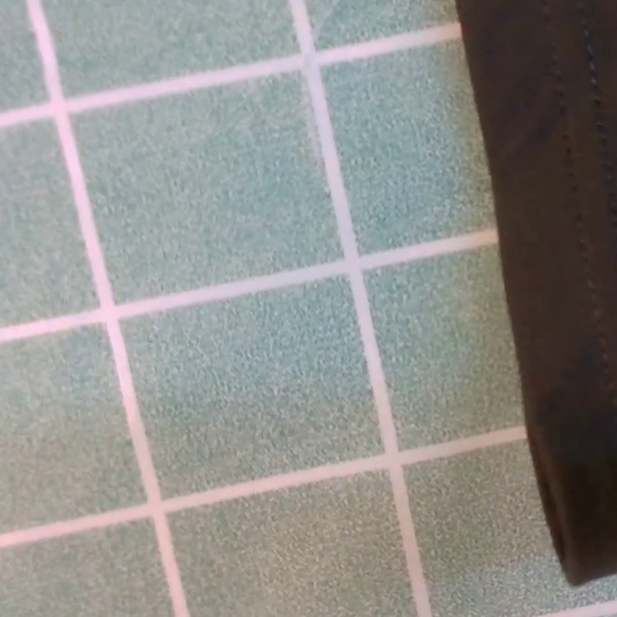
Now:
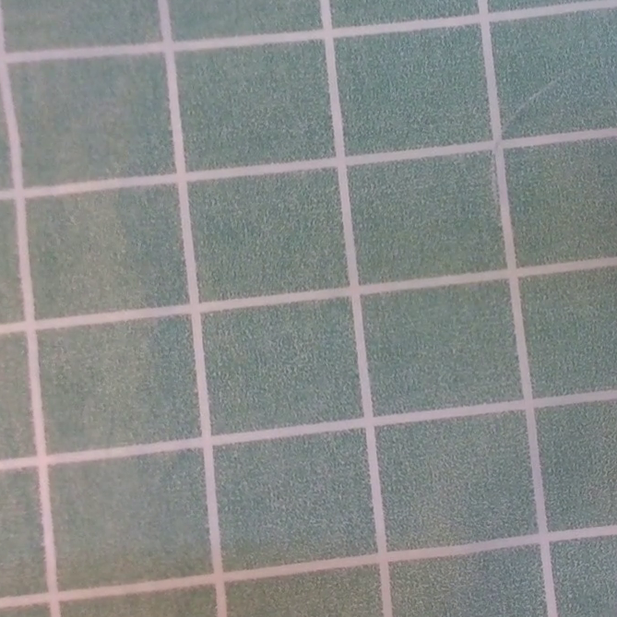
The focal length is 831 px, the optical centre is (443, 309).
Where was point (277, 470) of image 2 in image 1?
[28, 588]
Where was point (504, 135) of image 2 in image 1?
[319, 43]
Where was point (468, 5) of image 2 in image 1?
out of view
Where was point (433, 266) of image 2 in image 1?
[227, 264]
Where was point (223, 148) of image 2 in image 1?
out of view
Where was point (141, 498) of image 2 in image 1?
out of view
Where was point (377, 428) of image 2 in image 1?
[170, 514]
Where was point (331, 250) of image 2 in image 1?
[64, 253]
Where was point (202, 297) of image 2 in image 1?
out of view
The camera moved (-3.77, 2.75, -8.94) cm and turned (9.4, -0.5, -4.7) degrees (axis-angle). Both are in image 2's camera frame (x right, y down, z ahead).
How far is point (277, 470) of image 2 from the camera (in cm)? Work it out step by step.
Same point in image 1: (28, 588)
Lens distortion: small
With the camera's turn undone = (28, 588) rotated by (-9.4, 0.5, 4.7) degrees = (-20, 710)
Parallax in x = -20 - 277 = -297 px
Pixels from centre = -20 - 443 = -463 px
Depth = (focal length * move right - pixels from centre * move ahead) / parallax = (831 * (-3.77) - (-463) * (-8.94)) / (-297) = (-3132.87 - 4139.22) / (-297) = -7272.09 / (-297) = 24.5 cm
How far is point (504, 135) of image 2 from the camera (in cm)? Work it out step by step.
Same point in image 1: (319, 43)
Lens distortion: small
With the camera's turn undone = (319, 43) rotated by (-9.4, 0.5, 4.7) degrees = (347, 179)
Parallax in x = 347 - 504 = -157 px
Pixels from centre = 347 - 443 = -96 px
Depth = (focal length * move right - pixels from centre * move ahead) / parallax = (831 * (-3.77) - (-96) * (-8.94)) / (-157) = (-3132.87 - 858.24) / (-157) = -3991.11 / (-157) = 25.4 cm
